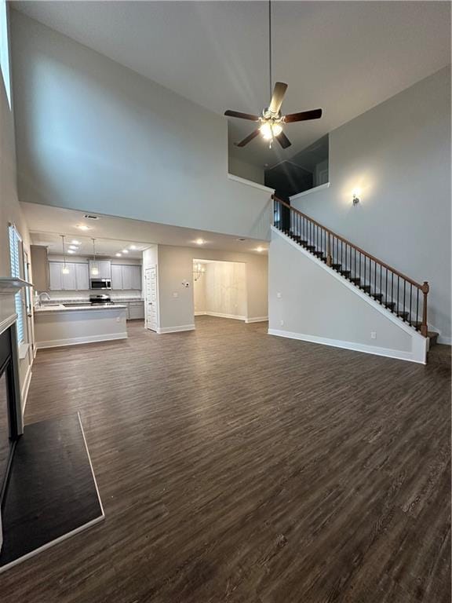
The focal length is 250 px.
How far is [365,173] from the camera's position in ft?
21.5

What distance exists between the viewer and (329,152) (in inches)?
288

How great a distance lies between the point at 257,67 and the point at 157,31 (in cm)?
200

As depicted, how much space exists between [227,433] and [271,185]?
11066 millimetres

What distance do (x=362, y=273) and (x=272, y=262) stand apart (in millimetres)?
2384

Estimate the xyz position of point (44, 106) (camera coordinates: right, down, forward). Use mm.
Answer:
(-2902, -3115, 4012)

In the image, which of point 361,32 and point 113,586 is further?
point 361,32

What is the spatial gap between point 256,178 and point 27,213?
789 cm

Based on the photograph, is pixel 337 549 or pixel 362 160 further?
pixel 362 160

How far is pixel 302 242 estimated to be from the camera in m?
7.38

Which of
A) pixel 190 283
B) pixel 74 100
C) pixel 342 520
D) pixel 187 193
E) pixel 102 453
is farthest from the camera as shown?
pixel 190 283

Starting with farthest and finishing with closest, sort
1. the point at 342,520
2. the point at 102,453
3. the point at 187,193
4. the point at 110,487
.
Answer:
1. the point at 187,193
2. the point at 102,453
3. the point at 110,487
4. the point at 342,520

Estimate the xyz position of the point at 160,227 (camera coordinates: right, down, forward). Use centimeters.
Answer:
(-147, -167, 565)

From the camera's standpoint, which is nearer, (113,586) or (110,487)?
(113,586)

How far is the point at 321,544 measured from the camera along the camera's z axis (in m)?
1.40

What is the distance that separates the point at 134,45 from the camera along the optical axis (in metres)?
4.52

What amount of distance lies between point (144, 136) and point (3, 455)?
553 cm

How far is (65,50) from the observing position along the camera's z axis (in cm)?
429

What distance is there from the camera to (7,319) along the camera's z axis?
1.94 metres

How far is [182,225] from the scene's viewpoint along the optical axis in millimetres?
5676

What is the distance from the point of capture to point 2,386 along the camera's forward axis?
6.79 feet

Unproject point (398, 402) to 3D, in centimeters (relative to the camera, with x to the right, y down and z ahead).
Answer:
(213, 125, 311)

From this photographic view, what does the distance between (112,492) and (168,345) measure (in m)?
4.55
